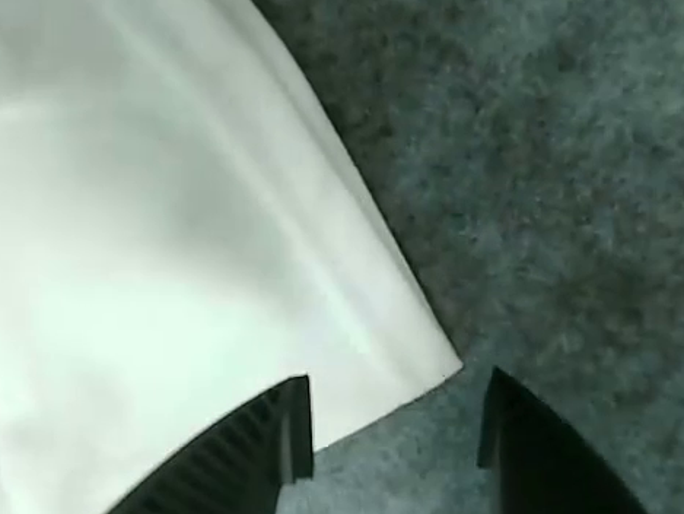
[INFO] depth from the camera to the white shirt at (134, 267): 14.1 centimetres
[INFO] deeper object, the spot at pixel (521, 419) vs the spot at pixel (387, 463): the spot at pixel (387, 463)
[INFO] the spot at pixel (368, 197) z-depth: 13.6 centimetres
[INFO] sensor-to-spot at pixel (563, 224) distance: 13.8 centimetres
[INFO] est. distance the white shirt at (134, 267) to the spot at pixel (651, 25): 11.3 centimetres
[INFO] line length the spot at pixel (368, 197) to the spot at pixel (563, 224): 4.2 centimetres
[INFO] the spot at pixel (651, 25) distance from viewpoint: 12.4 centimetres
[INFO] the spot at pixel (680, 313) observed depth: 14.5 centimetres
